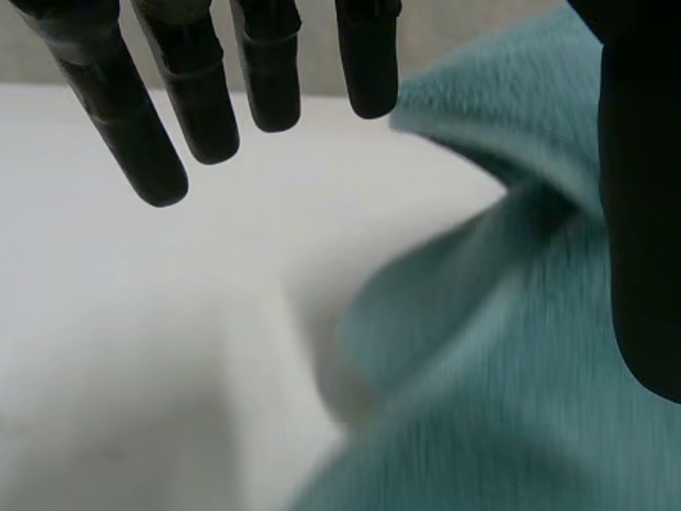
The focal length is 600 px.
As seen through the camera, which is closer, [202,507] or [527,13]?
[202,507]

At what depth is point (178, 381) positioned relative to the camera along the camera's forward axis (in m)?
0.265

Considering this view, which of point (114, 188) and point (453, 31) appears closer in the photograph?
point (114, 188)

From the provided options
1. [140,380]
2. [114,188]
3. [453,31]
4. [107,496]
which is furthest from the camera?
[453,31]

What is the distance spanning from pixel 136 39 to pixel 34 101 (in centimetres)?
13.4

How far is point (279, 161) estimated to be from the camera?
543 mm

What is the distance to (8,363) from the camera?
0.873 feet

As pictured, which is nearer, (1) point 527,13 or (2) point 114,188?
(2) point 114,188

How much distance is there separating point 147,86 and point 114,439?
0.579 meters

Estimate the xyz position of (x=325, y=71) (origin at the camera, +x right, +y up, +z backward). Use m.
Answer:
(-0.018, 0.228, -0.769)

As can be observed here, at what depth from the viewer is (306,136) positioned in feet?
2.040

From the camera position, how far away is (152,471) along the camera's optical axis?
0.726ft

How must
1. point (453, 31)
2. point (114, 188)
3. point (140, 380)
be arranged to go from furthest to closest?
1. point (453, 31)
2. point (114, 188)
3. point (140, 380)

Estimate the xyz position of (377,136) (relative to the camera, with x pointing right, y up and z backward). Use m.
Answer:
(0.040, 0.126, -0.652)

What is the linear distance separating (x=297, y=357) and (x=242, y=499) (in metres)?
0.086

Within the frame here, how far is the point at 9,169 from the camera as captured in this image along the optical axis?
47.5 centimetres

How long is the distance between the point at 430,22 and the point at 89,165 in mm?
472

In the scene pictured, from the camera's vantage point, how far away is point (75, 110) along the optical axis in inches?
24.64

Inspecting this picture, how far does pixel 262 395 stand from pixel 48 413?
85mm

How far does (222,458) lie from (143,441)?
0.032 metres

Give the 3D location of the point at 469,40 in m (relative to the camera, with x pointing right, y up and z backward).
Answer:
(0.167, 0.277, -0.790)

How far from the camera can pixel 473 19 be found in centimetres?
78.0

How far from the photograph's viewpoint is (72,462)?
22.2cm
